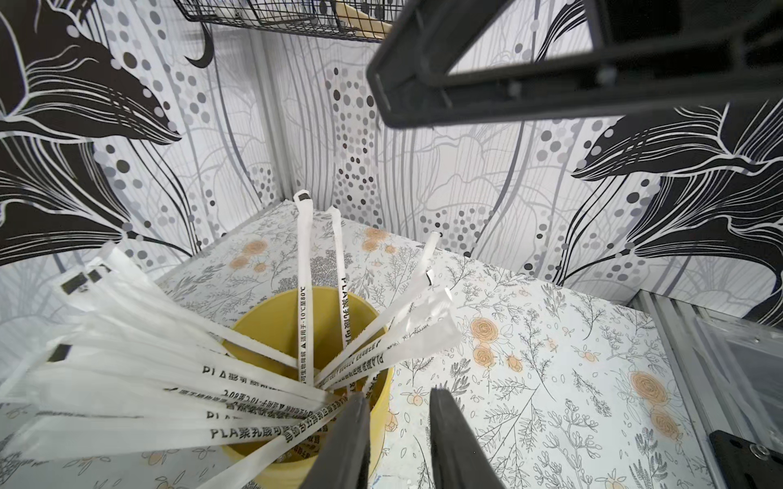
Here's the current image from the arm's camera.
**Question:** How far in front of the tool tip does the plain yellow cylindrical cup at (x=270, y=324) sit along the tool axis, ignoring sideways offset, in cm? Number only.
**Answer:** 10.1

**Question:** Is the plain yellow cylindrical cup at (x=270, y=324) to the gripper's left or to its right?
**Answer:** left

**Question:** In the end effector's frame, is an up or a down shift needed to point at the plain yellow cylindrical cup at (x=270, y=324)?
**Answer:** down

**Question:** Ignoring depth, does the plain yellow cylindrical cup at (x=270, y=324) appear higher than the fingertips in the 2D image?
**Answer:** yes

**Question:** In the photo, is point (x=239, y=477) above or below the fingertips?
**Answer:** below

